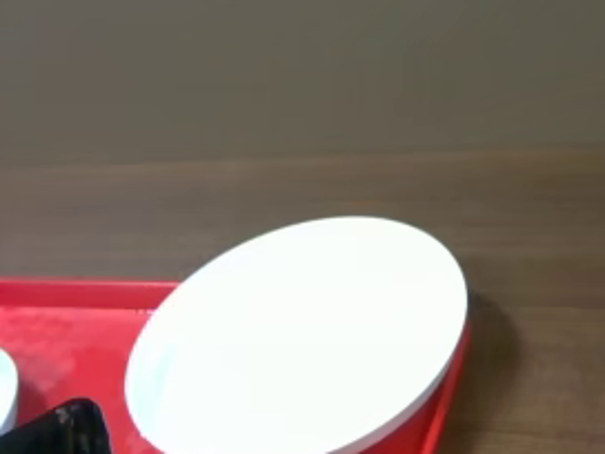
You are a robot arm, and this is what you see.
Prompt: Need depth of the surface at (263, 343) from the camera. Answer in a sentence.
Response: Looking through the camera, the surface at (263, 343) is about 43.3cm away.

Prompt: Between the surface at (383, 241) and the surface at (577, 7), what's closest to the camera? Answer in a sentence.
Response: Comparing the surface at (383, 241) with the surface at (577, 7), the nearer to the camera is the surface at (383, 241).

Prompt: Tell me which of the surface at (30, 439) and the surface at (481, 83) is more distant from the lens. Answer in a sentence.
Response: Between the surface at (30, 439) and the surface at (481, 83), the greater distance from the camera belongs to the surface at (481, 83).

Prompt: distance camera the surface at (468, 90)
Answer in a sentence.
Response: From the viewpoint of this photo, the surface at (468, 90) is 60.4cm away.

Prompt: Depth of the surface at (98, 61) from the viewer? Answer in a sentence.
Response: By my estimate, the surface at (98, 61) is 73.5cm from the camera.

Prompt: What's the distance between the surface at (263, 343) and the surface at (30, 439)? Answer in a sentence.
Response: The actual distance between the surface at (263, 343) and the surface at (30, 439) is close to 34.7cm.

